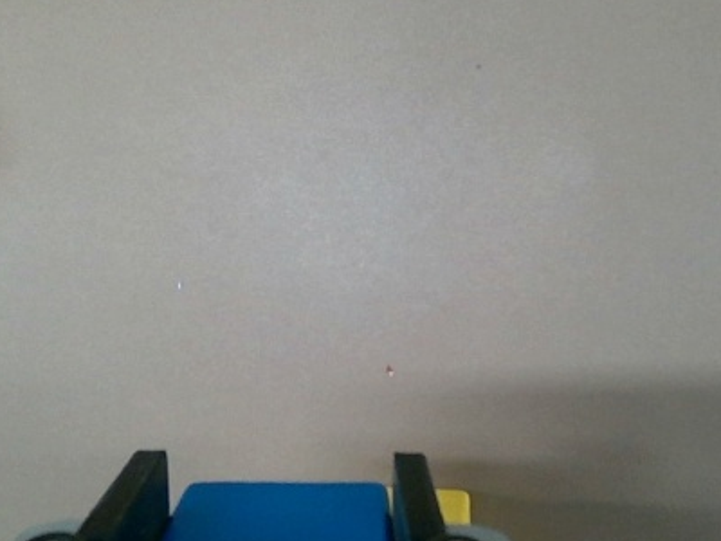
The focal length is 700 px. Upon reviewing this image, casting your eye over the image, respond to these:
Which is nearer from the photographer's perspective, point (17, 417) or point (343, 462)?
point (343, 462)

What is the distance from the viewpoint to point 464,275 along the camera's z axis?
0.27 metres

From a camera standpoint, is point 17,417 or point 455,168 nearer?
point 455,168

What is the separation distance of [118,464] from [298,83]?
0.18 metres

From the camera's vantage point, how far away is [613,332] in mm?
264

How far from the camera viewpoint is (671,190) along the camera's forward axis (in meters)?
0.26

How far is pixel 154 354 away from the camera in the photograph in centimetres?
29.6

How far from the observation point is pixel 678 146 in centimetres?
26.0

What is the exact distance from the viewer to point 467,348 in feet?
0.90

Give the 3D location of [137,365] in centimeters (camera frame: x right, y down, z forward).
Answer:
(-9.6, 4.1, 29.7)

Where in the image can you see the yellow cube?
(455, 504)

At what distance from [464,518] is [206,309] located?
131mm

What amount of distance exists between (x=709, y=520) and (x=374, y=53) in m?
0.21

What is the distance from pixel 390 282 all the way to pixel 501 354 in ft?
0.17

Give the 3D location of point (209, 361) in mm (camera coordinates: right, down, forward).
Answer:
(-63, 38, 292)

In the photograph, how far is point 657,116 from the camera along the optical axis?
0.26 meters

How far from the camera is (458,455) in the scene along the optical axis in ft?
0.90

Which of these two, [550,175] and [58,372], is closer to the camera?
[550,175]
